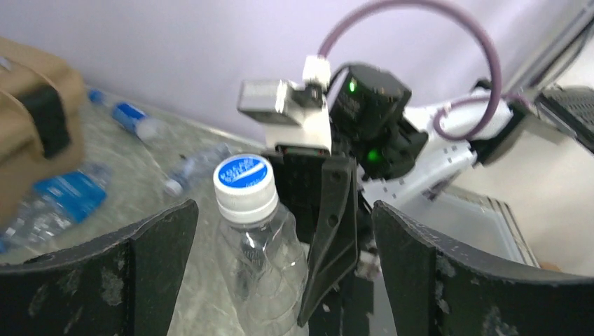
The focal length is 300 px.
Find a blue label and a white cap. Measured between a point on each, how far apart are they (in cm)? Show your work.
Blue label: at (244, 171), depth ≈ 15.3 cm
White cap: at (246, 194), depth ≈ 14.5 cm
Offset in the image plane ≈ 1.1 cm
Depth offset = 15.3 - 14.5 = 0.8 cm
Total distance = √(offset in the image plane² + depth offset²) = √(1.1² + 0.8²) = 1.4 cm
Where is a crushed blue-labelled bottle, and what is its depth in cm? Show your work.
Pixel: (66, 196)
Edge pixels: (38, 181), (65, 229)
Span in pixels = √((65 - 38)² + (229 - 181)²) = 55 px
True span ≈ 8.9 cm
Depth = focal length × true span / span in pixels = 300 × 8.9 / 55 = 48.5 cm
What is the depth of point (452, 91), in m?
0.658
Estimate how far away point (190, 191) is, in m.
0.611
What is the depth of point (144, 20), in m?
0.651
